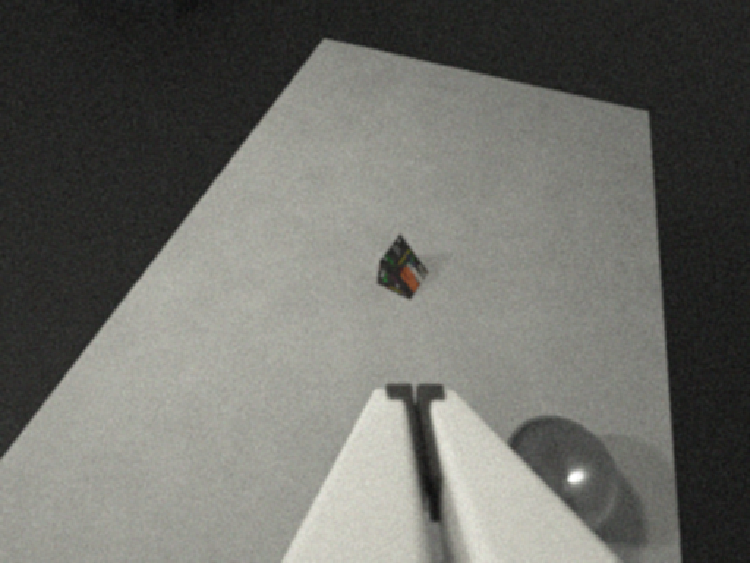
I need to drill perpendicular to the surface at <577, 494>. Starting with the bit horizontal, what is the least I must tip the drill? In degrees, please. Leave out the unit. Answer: 46
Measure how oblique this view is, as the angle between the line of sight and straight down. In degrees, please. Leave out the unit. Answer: 39
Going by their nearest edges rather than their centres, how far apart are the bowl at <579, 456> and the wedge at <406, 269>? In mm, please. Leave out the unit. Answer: 167
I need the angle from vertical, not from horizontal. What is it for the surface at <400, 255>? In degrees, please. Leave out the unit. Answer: 47
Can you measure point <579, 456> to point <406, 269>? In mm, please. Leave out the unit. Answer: 230
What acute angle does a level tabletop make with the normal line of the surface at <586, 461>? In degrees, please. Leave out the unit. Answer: 31
